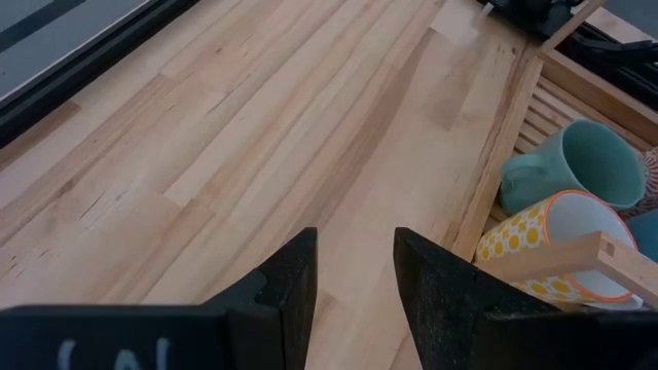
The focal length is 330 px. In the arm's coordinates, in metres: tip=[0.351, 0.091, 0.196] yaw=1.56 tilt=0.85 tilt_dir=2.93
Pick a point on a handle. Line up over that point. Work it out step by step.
Handle: at (528, 162)
Spot straight below the gripper: (291, 317)
Error right in the image ≈ 0.202 m
Error up in the image ≈ 0.128 m
Image right, in the arm's axes = (cos(yaw), sin(yaw)) = (cos(1.56), sin(1.56)) = (0.011, 1.000)
Image up, in the arm's axes = (-sin(yaw), cos(yaw)) = (-1.000, 0.011)
Move = error right × image right + error up × image up = 0.202 × (0.011, 1.000) + 0.128 × (-1.000, 0.011) = (-0.126, 0.203) m
Target = tip + move = (0.351, 0.091) + (-0.126, 0.203) = (0.225, 0.294) m
Distance to move = √((-0.126)² + 0.203²) = 0.239 m
Lined up to begin with (within 0.02 m)? 0.239 ≥ 0.02, so no
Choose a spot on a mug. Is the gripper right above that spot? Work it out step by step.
Mug: at (586, 160)
Spot straight below the gripper: (291, 317)
Error right in the image ≈ 0.288 m
Error up in the image ≈ 0.149 m
Image right, in the arm's axes = (cos(yaw), sin(yaw)) = (cos(1.56), sin(1.56)) = (0.011, 1.000)
Image up, in the arm's axes = (-sin(yaw), cos(yaw)) = (-1.000, 0.011)
Move = error right × image right + error up × image up = 0.288 × (0.011, 1.000) + 0.149 × (-1.000, 0.011) = (-0.146, 0.290) m
Target = tip + move = (0.351, 0.091) + (-0.146, 0.290) = (0.205, 0.381) m
Distance to move = √((-0.146)² + 0.290²) = 0.325 m
Lined up (within 0.02 m)? 0.325 ≥ 0.02, so no
